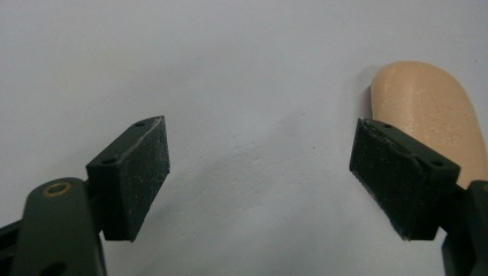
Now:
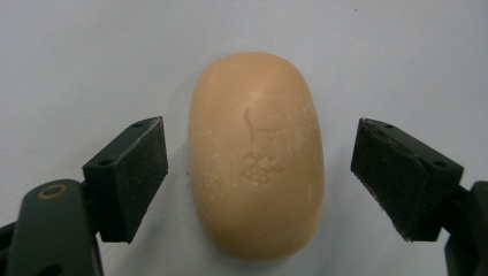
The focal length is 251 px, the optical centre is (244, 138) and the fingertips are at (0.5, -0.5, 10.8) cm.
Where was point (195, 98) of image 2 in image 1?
[374, 90]
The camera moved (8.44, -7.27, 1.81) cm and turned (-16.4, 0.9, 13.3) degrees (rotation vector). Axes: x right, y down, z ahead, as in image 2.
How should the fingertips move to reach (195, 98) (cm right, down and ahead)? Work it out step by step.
Same point in image 1: (374, 90)
Lens distortion: small
Corrected for the turn = (374, 90) rotated by (16.4, -0.9, -13.3) degrees = (360, -23)
Parallax in x = 360 − 195 = 165 px
Pixels from centre = 360 − 244 = 116 px
Depth = (focal length × move right − pixels from centre × move ahead) ÷ parallax = (251 × 8.44 − 116 × 1.81) ÷ 165 = (2118.44 − 209.96) ÷ 165 = 1908.48 ÷ 165 = 11.6 cm
Right of the camera = (x − centre x) × depth ÷ focal length = (195 − 244) × 11.6 ÷ 251 = -2.3 cm
Down from the camera = (y − centre y) × depth ÷ focal length = (98 − 138) × 11.6 ÷ 251 = -1.8 cm
Offset = (right, down, depth) − fingertips = (-2.3, -1.8, 11.6) − (0.5, -0.5, 10.8) = (-2.8, -1.3, 0.8) cm
Between the fingers? maybe
